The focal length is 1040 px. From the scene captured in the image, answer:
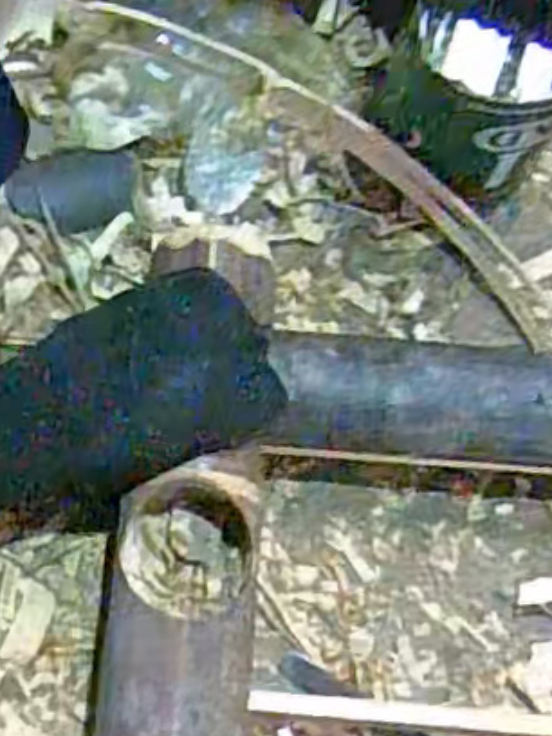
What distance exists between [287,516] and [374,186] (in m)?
0.19

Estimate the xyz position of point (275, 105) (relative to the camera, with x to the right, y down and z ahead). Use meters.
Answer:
(-0.001, -0.143, 0.581)

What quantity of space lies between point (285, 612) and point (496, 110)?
26.4 cm

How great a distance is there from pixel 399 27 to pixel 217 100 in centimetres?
11.1

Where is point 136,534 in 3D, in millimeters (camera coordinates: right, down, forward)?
(-68, 81, 499)

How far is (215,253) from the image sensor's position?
1.655 feet

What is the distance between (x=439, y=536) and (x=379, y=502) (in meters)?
0.04

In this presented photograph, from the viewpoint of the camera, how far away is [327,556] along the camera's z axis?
53.3 centimetres

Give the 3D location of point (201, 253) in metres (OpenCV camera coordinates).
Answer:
(-0.037, -0.055, 0.506)

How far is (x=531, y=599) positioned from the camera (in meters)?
0.53

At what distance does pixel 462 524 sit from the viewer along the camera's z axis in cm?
54.4

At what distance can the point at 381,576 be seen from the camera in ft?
1.75

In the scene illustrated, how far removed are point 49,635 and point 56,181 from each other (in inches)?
9.82

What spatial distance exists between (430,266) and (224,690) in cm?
26.0

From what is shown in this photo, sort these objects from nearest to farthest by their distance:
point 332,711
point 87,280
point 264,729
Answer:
point 332,711 → point 264,729 → point 87,280

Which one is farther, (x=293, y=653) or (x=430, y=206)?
(x=430, y=206)

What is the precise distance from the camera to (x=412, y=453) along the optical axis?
1.667 feet

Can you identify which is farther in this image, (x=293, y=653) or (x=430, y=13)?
(x=430, y=13)

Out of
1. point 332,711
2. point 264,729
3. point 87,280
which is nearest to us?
point 332,711

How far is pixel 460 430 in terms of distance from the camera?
500mm

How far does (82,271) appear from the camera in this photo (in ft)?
1.86

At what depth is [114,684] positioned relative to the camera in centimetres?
41.9

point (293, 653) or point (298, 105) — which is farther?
point (298, 105)
